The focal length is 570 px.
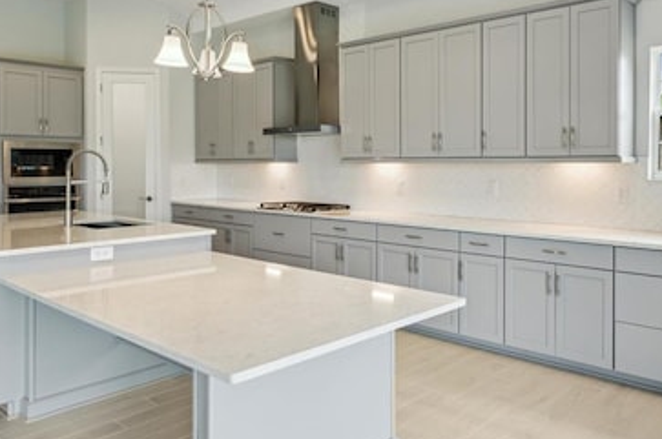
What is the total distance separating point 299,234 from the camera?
5393 millimetres

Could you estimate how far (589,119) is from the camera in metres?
3.50

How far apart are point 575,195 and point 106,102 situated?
523 centimetres

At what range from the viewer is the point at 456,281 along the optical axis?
13.5ft

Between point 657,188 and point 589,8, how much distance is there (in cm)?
128

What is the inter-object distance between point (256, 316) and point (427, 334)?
104 inches

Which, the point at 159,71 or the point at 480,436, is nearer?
the point at 480,436

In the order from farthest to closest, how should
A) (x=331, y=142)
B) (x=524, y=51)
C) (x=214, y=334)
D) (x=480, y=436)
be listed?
(x=331, y=142) > (x=524, y=51) > (x=480, y=436) > (x=214, y=334)

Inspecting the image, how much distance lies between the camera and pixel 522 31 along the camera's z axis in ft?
12.5

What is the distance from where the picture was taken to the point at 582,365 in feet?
11.4

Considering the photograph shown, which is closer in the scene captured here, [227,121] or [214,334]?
[214,334]

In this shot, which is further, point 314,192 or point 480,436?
point 314,192

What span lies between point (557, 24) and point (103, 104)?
511 centimetres

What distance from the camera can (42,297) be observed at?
2457 mm

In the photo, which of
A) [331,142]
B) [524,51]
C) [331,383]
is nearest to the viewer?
[331,383]

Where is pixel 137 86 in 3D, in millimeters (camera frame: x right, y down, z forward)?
(-2192, -1562, 6815)

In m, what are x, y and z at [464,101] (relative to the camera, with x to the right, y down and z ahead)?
(1.04, -0.92, 4.24)

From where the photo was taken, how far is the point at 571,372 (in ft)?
11.6

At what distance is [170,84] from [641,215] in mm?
5522

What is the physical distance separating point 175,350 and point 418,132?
10.8ft

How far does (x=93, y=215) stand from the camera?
15.2ft

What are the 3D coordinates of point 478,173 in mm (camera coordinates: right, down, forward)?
(1234, -380, 4568)

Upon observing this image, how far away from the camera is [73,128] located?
6.64m
